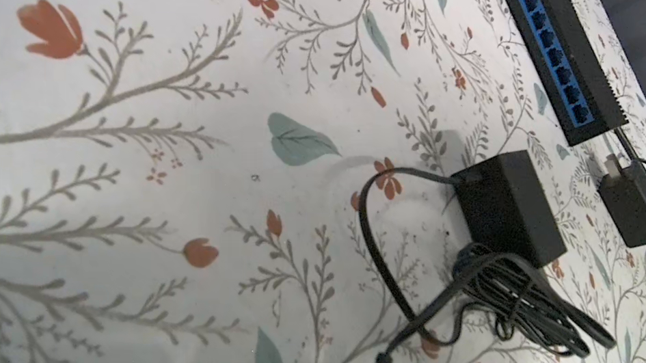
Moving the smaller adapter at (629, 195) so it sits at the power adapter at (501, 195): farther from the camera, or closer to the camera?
Closer.
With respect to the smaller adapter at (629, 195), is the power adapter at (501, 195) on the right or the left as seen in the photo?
Left.
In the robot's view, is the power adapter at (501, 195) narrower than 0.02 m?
No.
